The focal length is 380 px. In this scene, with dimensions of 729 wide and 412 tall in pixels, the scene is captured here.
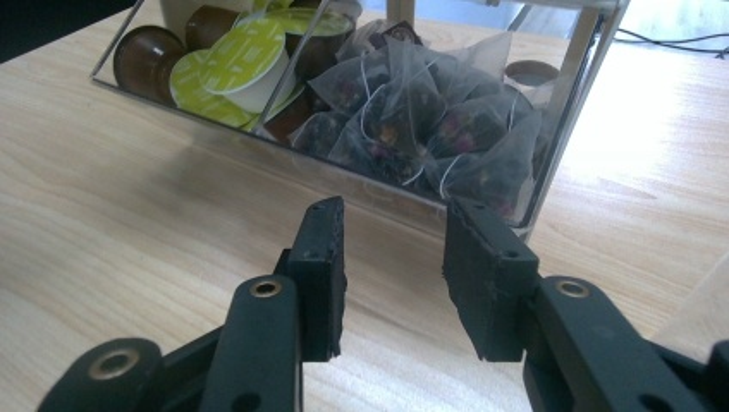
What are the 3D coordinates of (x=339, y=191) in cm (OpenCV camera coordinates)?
(-1.6, -0.9, 24.7)

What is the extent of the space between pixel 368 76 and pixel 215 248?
0.138 metres

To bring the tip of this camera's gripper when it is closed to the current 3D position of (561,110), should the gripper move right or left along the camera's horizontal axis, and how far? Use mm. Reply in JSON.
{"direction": "right", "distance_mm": 67}

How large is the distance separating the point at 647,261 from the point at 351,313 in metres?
0.167

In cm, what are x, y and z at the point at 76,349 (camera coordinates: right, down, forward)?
(-14.9, 7.5, 19.2)

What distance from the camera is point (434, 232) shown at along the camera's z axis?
8.97 inches

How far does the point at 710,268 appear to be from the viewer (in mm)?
202

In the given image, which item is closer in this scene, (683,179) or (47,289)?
(47,289)

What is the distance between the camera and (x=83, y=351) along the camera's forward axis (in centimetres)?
19.1

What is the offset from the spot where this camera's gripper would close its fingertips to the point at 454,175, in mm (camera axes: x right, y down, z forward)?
(32, -20, 58)

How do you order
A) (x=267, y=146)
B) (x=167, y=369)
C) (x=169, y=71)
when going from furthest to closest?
(x=169, y=71) > (x=267, y=146) > (x=167, y=369)

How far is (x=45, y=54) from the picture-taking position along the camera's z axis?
438mm

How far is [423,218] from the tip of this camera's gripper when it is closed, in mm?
106

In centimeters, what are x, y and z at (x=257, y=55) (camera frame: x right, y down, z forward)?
(-5.6, -7.8, 19.5)

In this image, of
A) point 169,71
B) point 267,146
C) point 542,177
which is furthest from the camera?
point 169,71

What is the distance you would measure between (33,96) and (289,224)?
1.099 feet

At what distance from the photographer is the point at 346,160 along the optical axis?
0.195m

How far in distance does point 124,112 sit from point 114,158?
0.228 feet

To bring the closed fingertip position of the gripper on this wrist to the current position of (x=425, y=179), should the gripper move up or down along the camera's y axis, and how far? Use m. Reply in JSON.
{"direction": "up", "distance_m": 0.019}

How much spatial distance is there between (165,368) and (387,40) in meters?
0.200

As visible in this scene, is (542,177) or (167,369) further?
(542,177)

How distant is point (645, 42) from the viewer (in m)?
0.377

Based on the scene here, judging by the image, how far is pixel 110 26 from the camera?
485mm

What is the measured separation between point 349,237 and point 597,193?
6.47 inches

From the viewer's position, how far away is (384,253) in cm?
22.1

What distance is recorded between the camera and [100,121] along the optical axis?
33.5 cm
